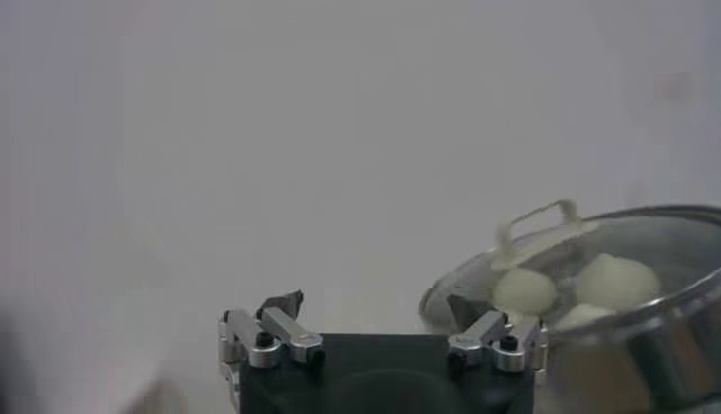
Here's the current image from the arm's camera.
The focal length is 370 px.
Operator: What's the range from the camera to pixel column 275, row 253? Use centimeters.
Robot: 69.8 centimeters
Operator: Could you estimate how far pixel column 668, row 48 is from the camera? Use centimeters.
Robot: 67.3 centimeters
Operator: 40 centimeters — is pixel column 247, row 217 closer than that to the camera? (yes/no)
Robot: no
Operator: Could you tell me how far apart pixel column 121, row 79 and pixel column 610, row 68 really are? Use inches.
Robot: 35.7 inches
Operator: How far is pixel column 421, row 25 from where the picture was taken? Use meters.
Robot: 0.689 meters
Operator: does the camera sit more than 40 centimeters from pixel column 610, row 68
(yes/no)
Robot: yes
